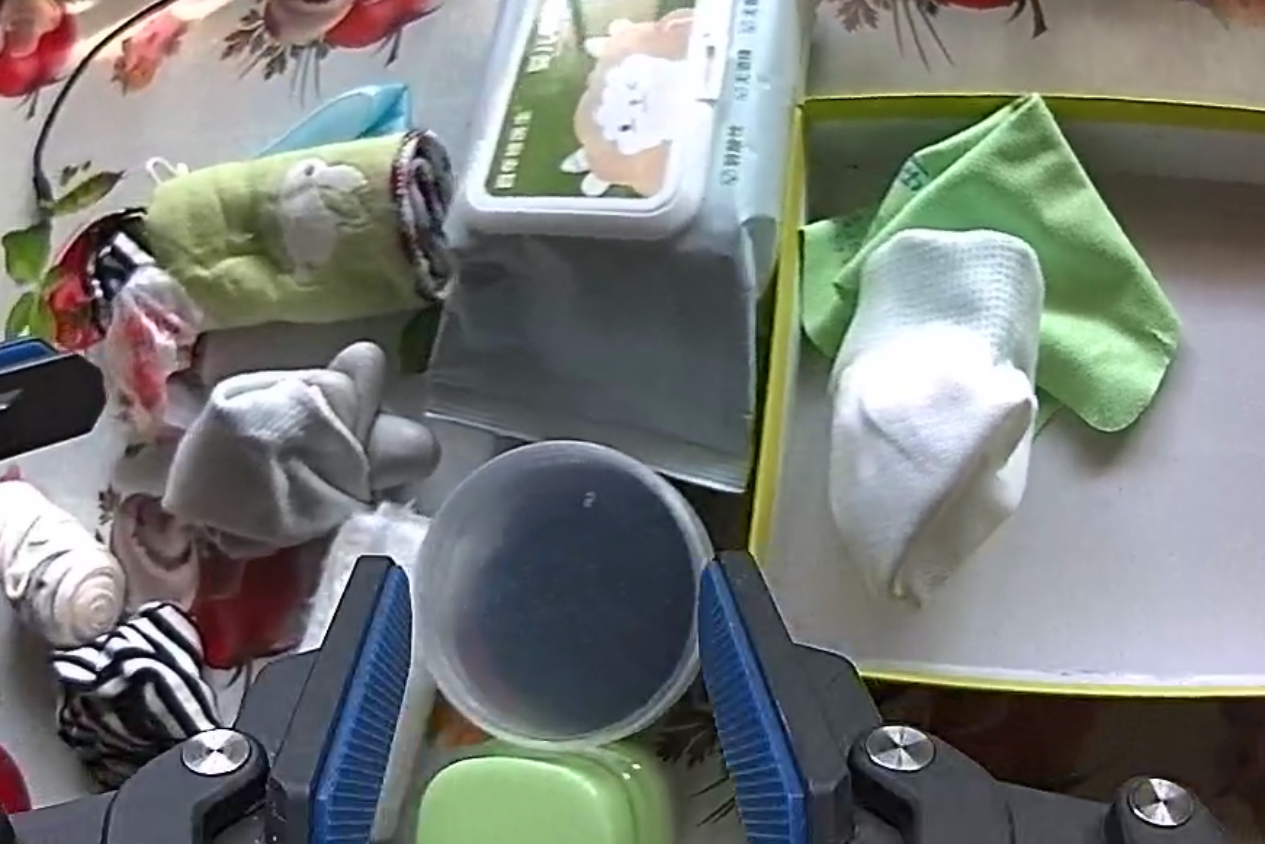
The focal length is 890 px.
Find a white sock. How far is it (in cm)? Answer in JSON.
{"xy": [931, 374], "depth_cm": 17.9}
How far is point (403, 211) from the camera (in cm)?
26.7
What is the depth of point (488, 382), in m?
0.248
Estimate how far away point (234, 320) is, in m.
0.302
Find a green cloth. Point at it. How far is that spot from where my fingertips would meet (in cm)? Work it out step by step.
Where the fingertips would meet: at (554, 594), depth ≈ 12.9 cm
Green cloth: at (302, 236), depth ≈ 28.3 cm
Ahead = object depth - fingertip depth = 28.3 - 12.9 = 15.4 cm
Right of the fingertips ≈ -8.1 cm
Down from the fingertips ≈ -7.3 cm
Distance = sqrt(ahead^2 + right^2 + down^2) = sqrt(15.4^2 + (-8.1)^2 + (-7.3)^2) = 18.9 cm
